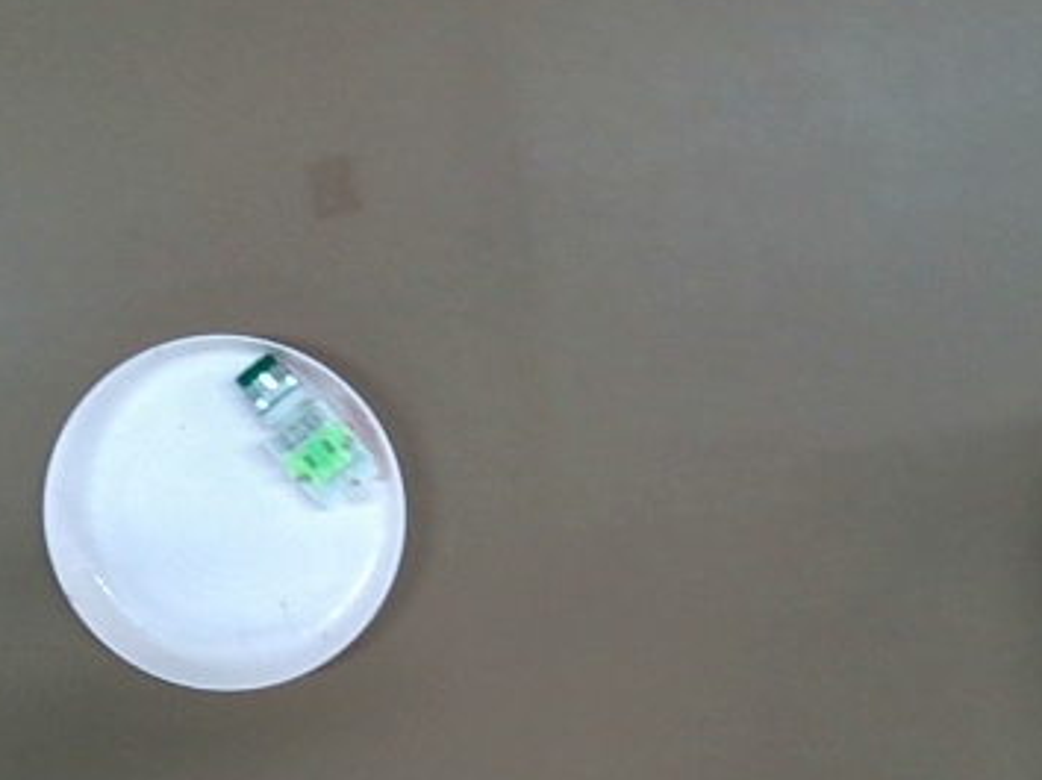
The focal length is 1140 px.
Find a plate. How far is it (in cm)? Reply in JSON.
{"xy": [204, 572], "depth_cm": 60.1}
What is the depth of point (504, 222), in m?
0.592
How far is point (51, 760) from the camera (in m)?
0.610
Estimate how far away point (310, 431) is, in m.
0.570
